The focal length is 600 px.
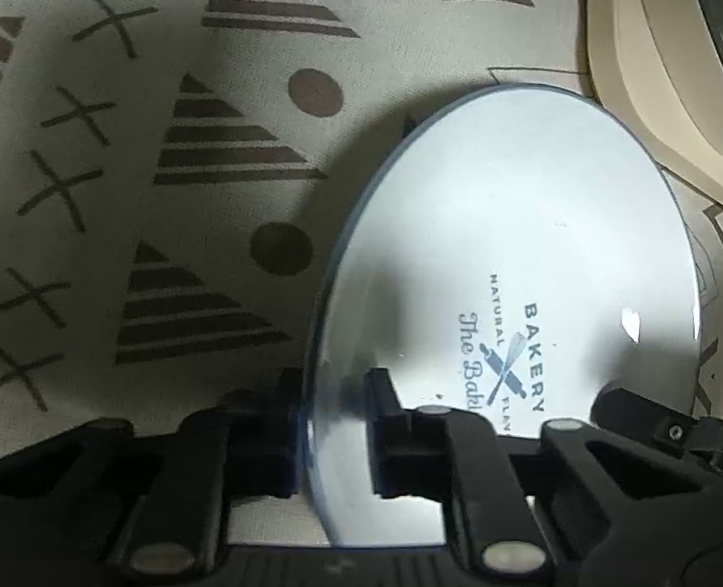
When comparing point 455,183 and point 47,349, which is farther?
point 455,183

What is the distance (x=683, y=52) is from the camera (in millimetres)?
199

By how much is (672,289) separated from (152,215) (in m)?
0.186

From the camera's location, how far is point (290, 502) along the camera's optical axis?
16.0cm

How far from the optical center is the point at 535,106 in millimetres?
165

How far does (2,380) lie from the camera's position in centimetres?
12.3

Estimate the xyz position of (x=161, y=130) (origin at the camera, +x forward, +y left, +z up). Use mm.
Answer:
(142, 50, 40)

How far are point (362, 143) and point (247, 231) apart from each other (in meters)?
0.043

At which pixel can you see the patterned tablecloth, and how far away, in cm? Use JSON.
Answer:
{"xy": [22, 65], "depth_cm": 12.1}

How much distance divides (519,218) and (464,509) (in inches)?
5.10

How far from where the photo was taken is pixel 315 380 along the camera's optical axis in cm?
13.3

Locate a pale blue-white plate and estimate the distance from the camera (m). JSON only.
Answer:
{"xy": [507, 218], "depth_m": 0.184}

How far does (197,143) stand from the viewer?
0.147m

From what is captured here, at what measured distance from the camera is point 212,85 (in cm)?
14.8

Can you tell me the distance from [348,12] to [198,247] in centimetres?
8.2

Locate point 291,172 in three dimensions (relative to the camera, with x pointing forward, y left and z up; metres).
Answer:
(0.159, 0.019, 0.032)

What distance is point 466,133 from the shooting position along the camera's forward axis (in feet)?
0.516

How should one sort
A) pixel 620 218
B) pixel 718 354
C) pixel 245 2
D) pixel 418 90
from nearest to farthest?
pixel 245 2 → pixel 418 90 → pixel 620 218 → pixel 718 354

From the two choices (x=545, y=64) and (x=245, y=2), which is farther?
(x=545, y=64)
